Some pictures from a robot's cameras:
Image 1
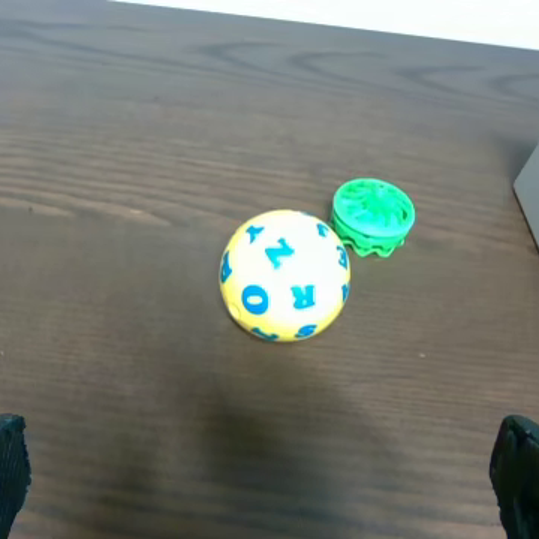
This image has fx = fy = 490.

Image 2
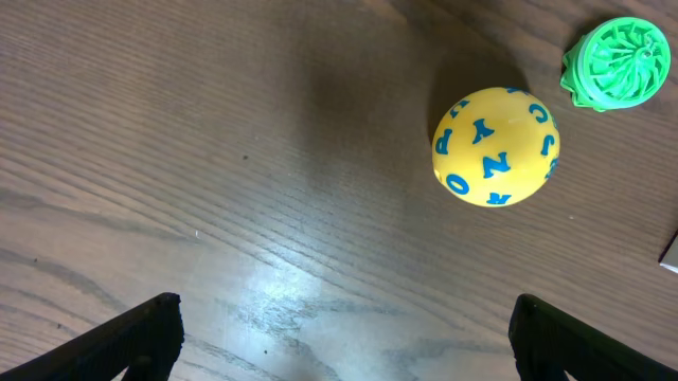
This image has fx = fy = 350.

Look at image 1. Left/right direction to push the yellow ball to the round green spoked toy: right.
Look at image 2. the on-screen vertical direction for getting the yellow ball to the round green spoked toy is up
